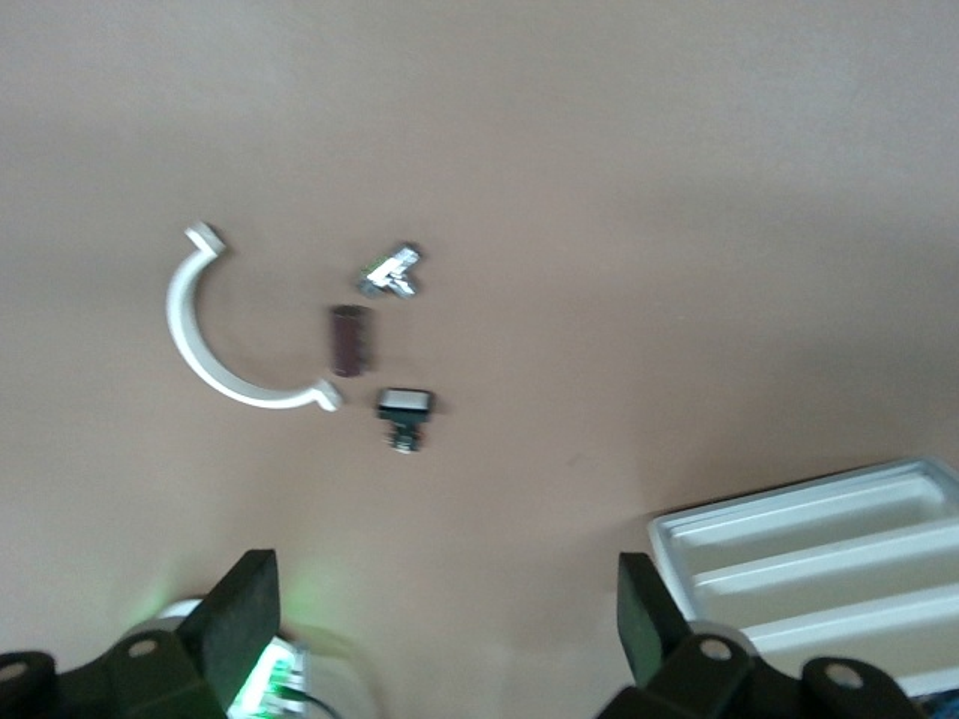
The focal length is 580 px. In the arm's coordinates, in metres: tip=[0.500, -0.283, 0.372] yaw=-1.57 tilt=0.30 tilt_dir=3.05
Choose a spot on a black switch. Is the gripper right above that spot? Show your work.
Black switch: pixel (406, 412)
Spot straight below the gripper: (482, 276)
Gap right in the picture ≈ -0.073 m
Gap up in the picture ≈ -0.122 m
Picture right, in the arm's axes = (cos(yaw), sin(yaw)) = (cos(-1.57), sin(-1.57)) = (0.001, -1.000)
Picture up, in the arm's axes = (-sin(yaw), cos(yaw)) = (1.000, 0.001)
Move = gap right · picture right + gap up · picture up = -0.073 · (0.001, -1.000) + (-0.122) · (1.000, 0.001) = (-0.122, 0.073) m
Goal = tip + move = (0.500, -0.283) + (-0.122, 0.073) = (0.378, -0.210) m
Distance to move = √((-0.122)² + 0.073²) = 0.142 m
Lined up (within 0.02 m)? 0.142 ≥ 0.02, so no
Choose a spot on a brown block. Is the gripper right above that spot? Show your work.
Brown block: pixel (349, 340)
Spot straight below the gripper: (482, 276)
Gap right in the picture ≈ -0.120 m
Gap up in the picture ≈ -0.052 m
Picture right, in the arm's axes = (cos(yaw), sin(yaw)) = (cos(-1.57), sin(-1.57)) = (0.001, -1.000)
Picture up, in the arm's axes = (-sin(yaw), cos(yaw)) = (1.000, 0.001)
Move = gap right · picture right + gap up · picture up = -0.120 · (0.001, -1.000) + (-0.052) · (1.000, 0.001) = (-0.052, 0.120) m
Goal = tip + move = (0.500, -0.283) + (-0.052, 0.120) = (0.448, -0.163) m
Distance to move = √((-0.052)² + 0.120²) = 0.131 m
Lined up (within 0.02 m)? 0.131 ≥ 0.02, so no
